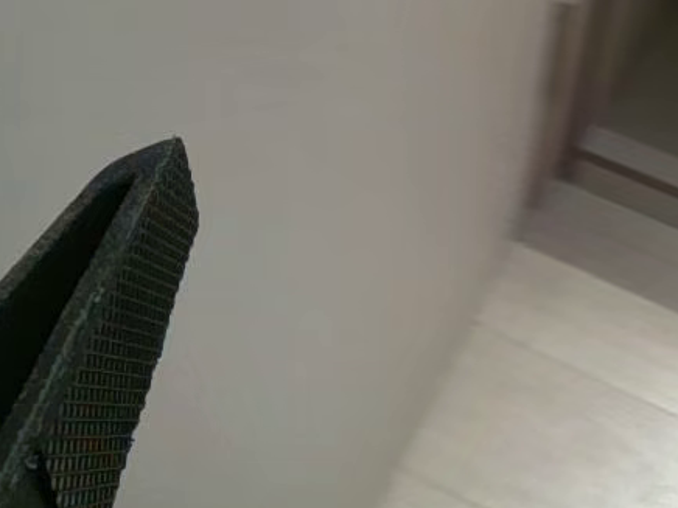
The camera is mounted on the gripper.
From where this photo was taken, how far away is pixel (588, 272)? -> Depth: 114.1 centimetres.
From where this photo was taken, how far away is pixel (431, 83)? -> Depth: 70.9 centimetres.
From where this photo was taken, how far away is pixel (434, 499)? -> Depth: 99.0 centimetres.
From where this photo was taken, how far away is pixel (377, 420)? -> Depth: 87.8 centimetres.
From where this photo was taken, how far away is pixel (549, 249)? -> Depth: 115.9 centimetres.
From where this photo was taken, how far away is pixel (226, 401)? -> Depth: 58.7 centimetres.
